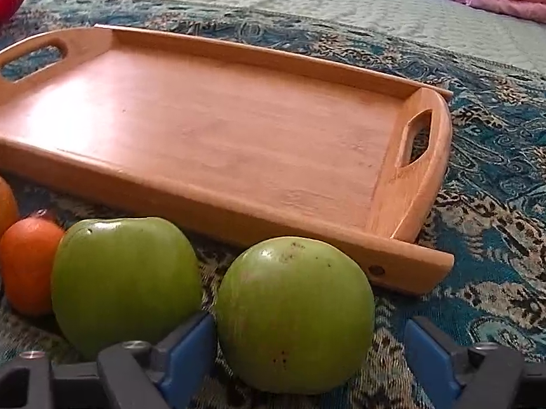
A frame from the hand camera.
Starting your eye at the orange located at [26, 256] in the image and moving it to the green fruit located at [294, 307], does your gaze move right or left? Right.
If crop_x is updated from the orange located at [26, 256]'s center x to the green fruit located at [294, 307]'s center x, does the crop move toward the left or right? Right.
